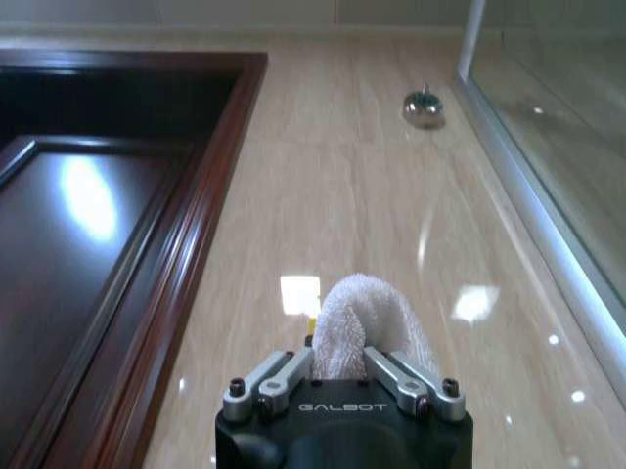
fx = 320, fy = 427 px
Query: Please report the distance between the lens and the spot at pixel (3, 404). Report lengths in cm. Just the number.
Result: 46.4
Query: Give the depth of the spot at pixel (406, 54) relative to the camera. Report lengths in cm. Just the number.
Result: 100.5
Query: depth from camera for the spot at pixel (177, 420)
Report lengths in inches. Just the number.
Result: 13.6
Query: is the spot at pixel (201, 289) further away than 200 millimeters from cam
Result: Yes.
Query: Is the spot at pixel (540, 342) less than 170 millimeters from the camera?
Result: No.
